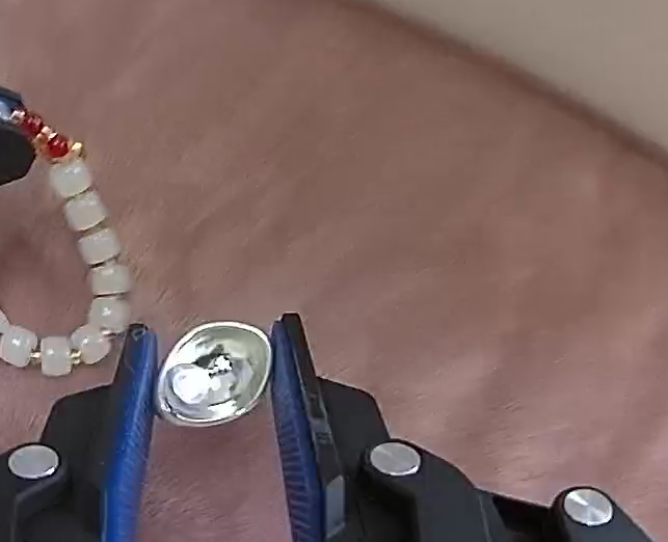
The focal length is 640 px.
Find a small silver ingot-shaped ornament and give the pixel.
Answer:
(214, 386)

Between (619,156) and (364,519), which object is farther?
(619,156)

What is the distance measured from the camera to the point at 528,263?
180 mm

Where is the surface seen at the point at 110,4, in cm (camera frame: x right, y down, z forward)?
(-8.9, -10.7, 23.1)

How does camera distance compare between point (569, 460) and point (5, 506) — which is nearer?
point (5, 506)

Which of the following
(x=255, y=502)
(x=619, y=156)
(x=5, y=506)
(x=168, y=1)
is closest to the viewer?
(x=5, y=506)

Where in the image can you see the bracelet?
(51,291)

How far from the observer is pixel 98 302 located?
6.50 inches

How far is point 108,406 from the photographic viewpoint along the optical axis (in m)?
0.094

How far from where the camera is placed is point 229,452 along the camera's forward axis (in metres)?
0.149

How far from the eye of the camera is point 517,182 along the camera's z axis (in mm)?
194

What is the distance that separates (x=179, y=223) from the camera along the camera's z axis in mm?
181

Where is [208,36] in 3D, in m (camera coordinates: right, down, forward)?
(-0.045, -0.087, 0.222)

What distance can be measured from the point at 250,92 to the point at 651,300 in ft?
0.480

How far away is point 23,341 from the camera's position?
0.505 ft

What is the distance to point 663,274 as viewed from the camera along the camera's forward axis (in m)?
0.180

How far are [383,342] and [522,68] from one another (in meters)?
0.119

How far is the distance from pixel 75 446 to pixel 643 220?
0.177 m
